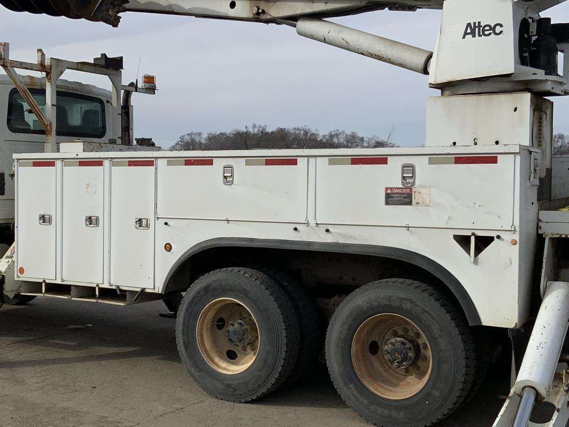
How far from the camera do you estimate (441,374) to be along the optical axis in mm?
5397

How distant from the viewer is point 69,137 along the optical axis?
8.48m

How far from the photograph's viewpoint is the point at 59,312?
1004cm

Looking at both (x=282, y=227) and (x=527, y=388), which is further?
(x=282, y=227)

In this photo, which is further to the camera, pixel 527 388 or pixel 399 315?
pixel 399 315

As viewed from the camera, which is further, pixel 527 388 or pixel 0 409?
pixel 0 409

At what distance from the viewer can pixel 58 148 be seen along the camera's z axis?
8139mm

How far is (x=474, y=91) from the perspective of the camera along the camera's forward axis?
603 centimetres

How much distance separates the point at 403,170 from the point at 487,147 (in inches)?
22.8

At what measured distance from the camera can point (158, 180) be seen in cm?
654

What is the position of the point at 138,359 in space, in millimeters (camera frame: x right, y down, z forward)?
(-1389, 1387, 7613)

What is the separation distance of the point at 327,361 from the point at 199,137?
3343 millimetres

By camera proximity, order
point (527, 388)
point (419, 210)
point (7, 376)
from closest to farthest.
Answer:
point (527, 388) → point (419, 210) → point (7, 376)

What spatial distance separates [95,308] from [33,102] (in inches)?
138

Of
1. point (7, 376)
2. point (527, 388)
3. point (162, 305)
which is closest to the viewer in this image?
point (527, 388)

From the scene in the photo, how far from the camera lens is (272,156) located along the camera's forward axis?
19.6 feet

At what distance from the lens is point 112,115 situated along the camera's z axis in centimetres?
907

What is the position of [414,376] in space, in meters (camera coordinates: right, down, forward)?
(0.91, 1.14, 5.71)

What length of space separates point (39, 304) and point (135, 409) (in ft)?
16.7

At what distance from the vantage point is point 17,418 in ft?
18.8

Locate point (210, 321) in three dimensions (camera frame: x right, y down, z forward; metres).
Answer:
(-0.60, 0.87, 6.42)

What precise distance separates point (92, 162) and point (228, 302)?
1.76 metres

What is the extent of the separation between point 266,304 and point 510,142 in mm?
2122
